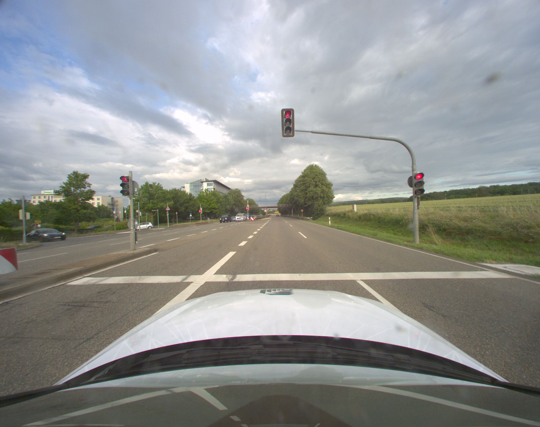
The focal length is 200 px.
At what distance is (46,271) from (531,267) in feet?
43.3

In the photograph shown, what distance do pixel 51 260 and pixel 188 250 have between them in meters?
5.18

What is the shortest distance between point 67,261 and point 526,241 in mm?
17859

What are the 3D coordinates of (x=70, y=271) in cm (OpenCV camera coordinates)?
(-533, 152, 530)

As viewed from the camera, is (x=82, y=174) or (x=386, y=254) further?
(x=82, y=174)

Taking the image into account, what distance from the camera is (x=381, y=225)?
19.3 metres

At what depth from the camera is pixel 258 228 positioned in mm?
21727

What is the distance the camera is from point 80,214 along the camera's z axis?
41.7 metres

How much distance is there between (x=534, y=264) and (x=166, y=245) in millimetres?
13840

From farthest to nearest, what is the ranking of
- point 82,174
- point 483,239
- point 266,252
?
1. point 82,174
2. point 483,239
3. point 266,252

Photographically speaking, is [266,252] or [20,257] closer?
[20,257]

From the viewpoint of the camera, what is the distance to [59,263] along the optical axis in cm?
736

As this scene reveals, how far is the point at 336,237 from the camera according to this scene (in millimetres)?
12463

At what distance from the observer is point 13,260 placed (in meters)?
4.37

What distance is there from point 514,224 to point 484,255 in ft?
15.2

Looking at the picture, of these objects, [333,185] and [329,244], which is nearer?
[329,244]

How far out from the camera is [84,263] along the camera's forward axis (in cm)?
632

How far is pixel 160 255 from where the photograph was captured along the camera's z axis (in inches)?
312

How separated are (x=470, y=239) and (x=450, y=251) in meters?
4.53

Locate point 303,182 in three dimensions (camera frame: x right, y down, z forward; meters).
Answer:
(7.04, -6.96, 47.86)

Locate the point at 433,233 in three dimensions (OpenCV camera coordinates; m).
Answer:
(9.95, 1.29, 12.59)

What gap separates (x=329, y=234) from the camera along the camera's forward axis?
14.6m

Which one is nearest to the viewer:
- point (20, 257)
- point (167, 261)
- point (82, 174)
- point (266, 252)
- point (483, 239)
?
point (20, 257)
